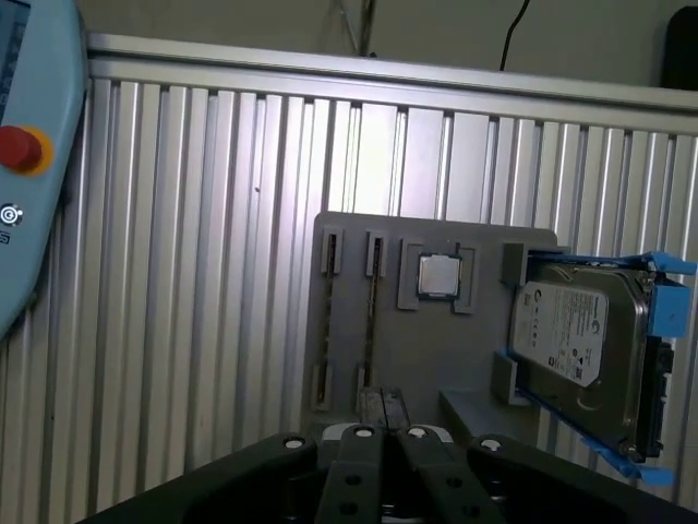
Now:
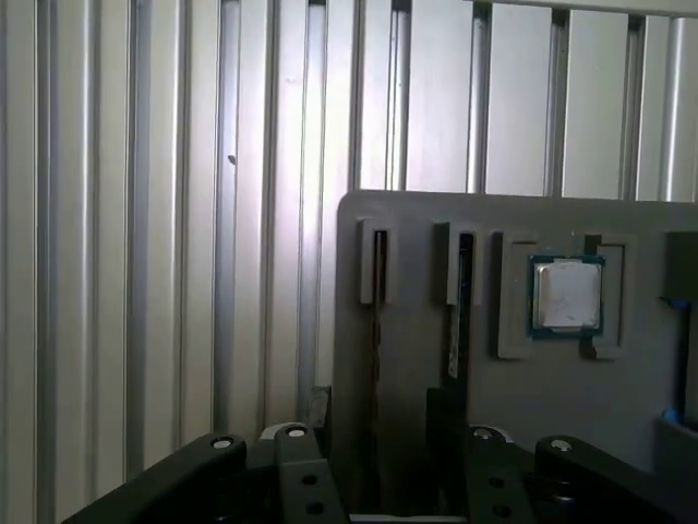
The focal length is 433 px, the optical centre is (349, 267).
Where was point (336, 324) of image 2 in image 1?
[309, 284]
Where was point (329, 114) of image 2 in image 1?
[312, 165]
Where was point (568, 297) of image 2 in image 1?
[439, 276]
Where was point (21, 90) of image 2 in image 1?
[145, 145]
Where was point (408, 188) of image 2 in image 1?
[355, 211]
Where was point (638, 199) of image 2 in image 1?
[492, 222]
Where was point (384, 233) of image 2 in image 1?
[334, 235]
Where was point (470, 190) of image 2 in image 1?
[391, 212]
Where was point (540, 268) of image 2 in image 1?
[423, 259]
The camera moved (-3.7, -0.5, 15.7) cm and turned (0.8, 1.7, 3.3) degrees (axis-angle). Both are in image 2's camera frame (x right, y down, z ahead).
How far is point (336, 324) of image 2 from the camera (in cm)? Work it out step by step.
Same point in image 1: (309, 284)
Lens distortion: small
With the camera's turn undone = (309, 284) rotated by (-0.8, -1.7, -3.3) degrees = (297, 293)
Parallax in x = 297 - 336 = -39 px
Pixels from centre = 297 - 349 = -52 px
Depth = (focal length · move right - pixels from centre · move ahead) / parallax = (433 · (-3.7) - (-52) · 15.7) / (-39) = (-1602.1 - (-816.4)) / (-39) = -785.7 / (-39) = 20.1 cm
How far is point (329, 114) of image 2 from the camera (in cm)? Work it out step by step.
Same point in image 1: (312, 165)
Lens distortion: small
With the camera's turn undone = (312, 165) rotated by (-0.8, -1.7, -3.3) degrees = (294, 174)
Parallax in y = 174 - 114 = 60 px
Pixels from centre = 174 - 267 = -93 px
Depth = (focal length · move down - pixels from centre · move ahead) / parallax = (433 · (-0.5) - (-93) · 15.7) / 60 = (-216.5 - (-1460.1)) / 60 = 1243.6 / 60 = 20.7 cm
